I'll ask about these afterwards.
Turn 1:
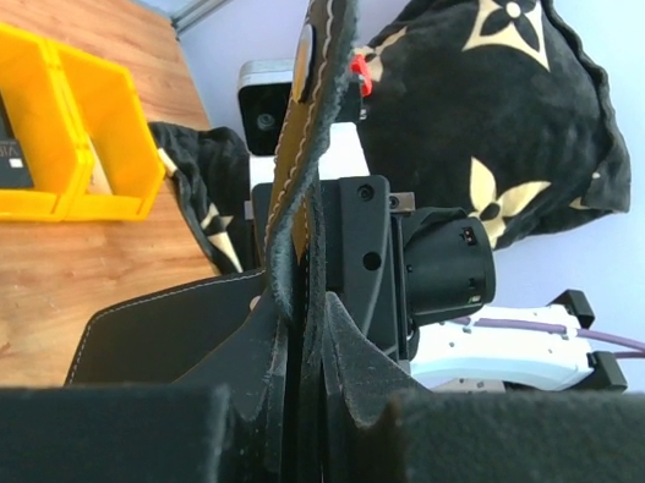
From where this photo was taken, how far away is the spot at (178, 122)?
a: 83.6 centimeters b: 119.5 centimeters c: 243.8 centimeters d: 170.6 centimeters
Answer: a
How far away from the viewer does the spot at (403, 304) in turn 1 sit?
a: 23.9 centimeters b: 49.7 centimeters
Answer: a
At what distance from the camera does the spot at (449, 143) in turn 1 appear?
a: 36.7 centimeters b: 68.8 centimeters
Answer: b
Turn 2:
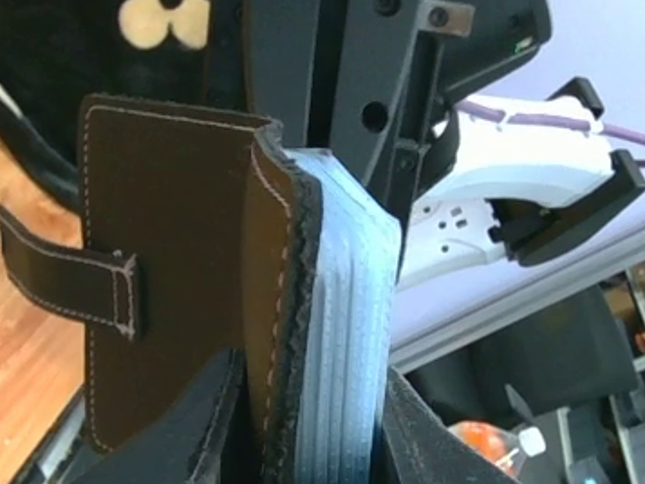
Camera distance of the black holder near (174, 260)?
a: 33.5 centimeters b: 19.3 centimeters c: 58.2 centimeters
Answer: b
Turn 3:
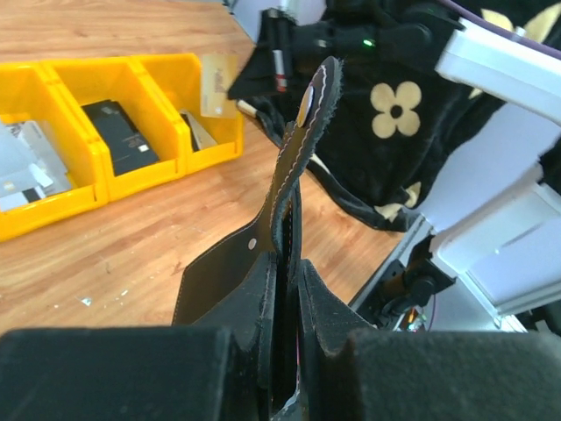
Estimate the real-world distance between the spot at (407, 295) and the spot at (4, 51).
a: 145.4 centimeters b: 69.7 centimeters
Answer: b
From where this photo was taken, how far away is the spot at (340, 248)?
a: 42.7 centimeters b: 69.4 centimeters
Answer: b
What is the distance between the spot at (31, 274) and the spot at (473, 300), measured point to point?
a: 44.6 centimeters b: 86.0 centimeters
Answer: b
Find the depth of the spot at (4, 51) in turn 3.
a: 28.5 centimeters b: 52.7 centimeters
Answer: b
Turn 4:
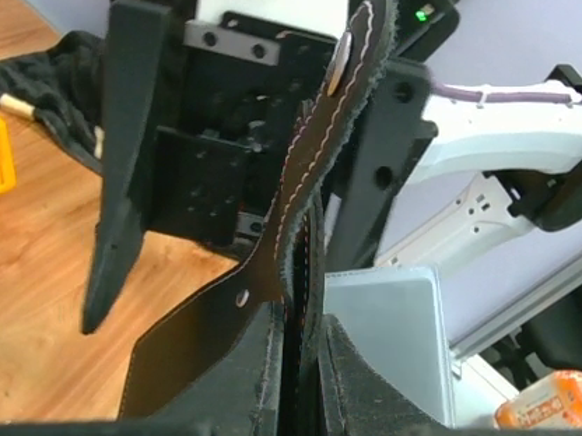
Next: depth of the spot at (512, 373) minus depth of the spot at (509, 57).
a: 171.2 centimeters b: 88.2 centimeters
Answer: a
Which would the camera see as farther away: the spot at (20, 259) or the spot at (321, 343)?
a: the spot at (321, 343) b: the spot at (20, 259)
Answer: b
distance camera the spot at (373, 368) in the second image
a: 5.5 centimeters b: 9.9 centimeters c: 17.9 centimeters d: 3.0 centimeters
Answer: b
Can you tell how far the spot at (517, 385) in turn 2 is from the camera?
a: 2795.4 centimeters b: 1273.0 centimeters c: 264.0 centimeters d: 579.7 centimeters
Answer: c
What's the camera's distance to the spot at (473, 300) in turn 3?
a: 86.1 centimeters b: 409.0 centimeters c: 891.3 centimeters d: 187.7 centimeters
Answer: a
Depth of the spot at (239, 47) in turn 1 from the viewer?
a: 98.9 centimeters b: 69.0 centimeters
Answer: a
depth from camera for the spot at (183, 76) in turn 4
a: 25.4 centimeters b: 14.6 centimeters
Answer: a
